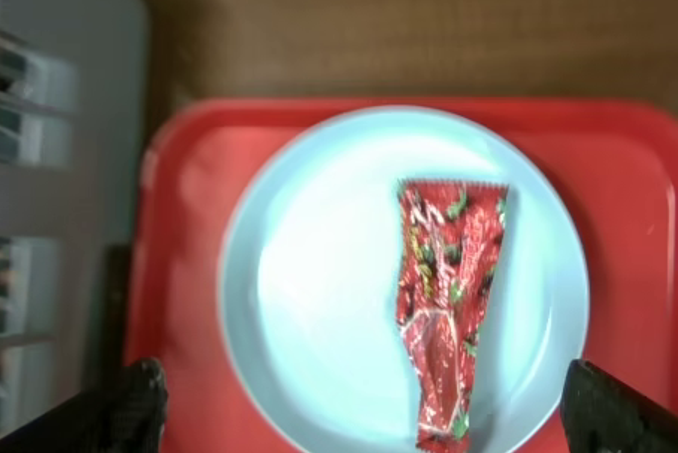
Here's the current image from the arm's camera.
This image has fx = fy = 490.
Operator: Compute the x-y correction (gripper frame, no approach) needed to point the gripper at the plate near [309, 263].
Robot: Go 0.030 meters to the left and 0.070 meters down.
